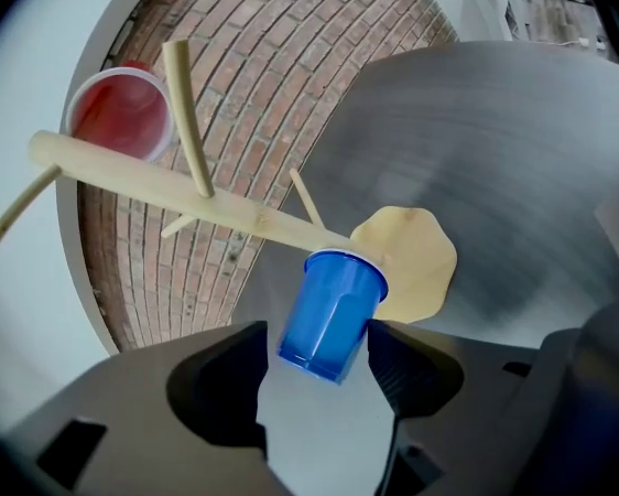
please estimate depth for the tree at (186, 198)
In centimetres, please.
7.6
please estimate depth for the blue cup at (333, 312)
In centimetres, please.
8.9
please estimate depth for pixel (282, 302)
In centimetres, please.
42.0
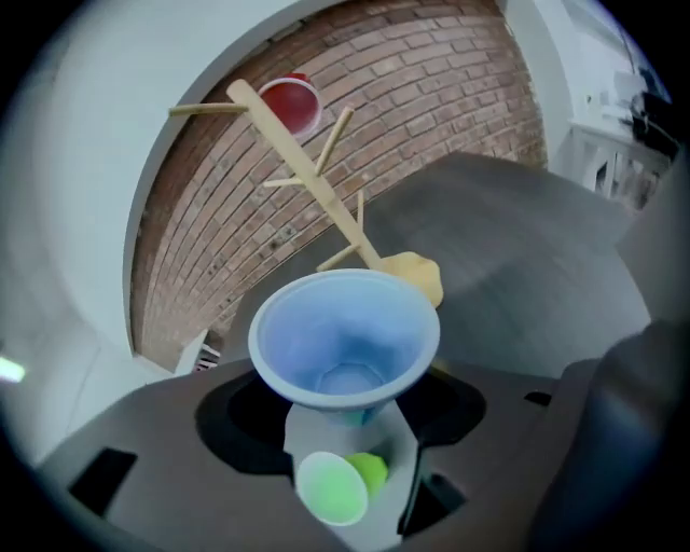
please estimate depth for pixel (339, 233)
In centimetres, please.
56.1
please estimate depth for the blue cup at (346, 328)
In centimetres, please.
9.3
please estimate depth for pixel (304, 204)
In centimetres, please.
58.8
